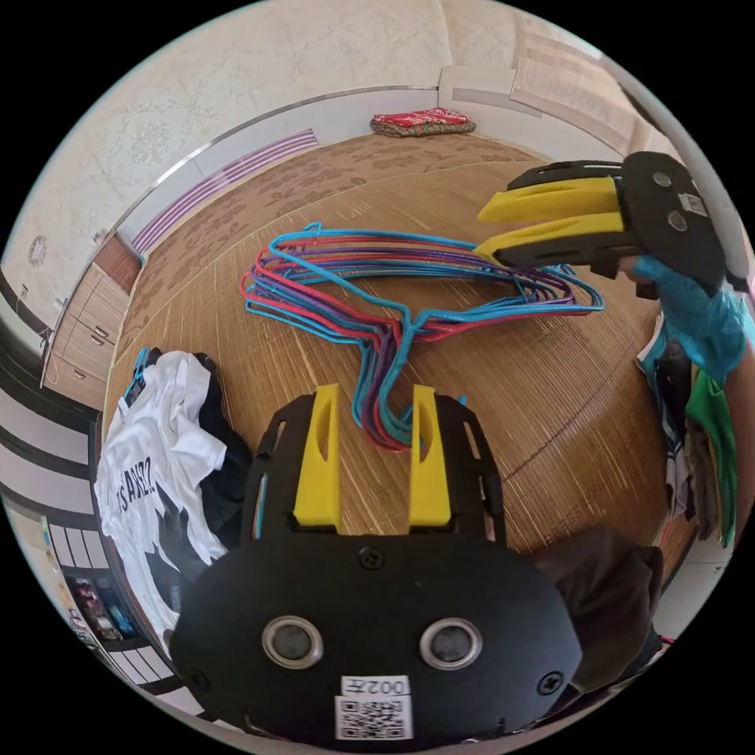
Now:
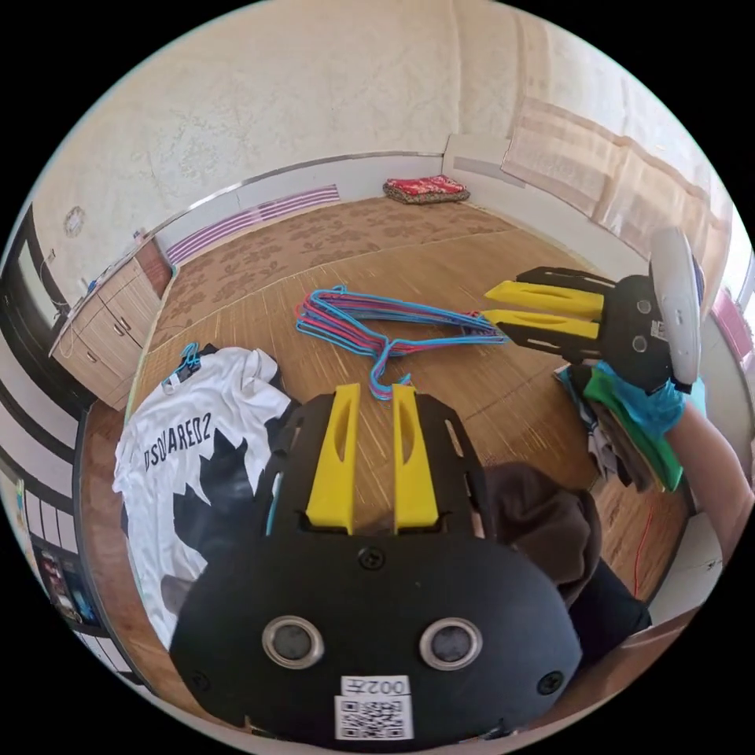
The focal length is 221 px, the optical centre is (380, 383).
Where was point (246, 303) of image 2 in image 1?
[197, 283]
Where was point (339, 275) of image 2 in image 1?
[310, 221]
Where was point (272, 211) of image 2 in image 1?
[239, 170]
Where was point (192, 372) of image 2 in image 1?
[140, 390]
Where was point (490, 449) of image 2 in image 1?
[559, 507]
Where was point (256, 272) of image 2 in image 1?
[215, 241]
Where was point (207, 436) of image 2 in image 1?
[152, 488]
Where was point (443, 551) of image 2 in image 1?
on the gripper
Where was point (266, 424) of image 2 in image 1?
[199, 486]
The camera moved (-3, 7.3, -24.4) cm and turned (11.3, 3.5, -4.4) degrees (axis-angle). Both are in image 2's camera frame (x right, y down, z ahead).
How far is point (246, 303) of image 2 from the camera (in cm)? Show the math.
Same point in image 1: (197, 283)
Lens distortion: too large to triangulate
Depth ≈ 75.4 cm
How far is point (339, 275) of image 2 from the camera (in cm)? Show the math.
Same point in image 1: (310, 221)
Lens distortion: too large to triangulate
Depth ≈ 80.2 cm
